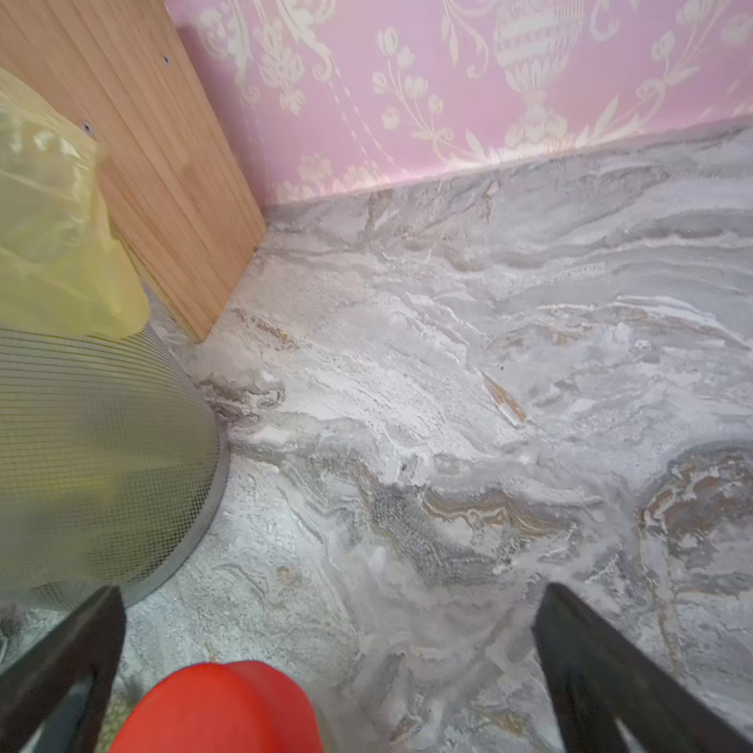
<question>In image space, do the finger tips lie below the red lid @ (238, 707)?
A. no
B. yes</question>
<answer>A. no</answer>
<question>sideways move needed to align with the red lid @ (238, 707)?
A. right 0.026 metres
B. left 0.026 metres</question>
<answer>B. left 0.026 metres</answer>
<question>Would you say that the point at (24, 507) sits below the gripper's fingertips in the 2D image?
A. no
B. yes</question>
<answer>A. no</answer>
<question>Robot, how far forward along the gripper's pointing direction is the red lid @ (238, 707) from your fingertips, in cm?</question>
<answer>0.7 centimetres</answer>
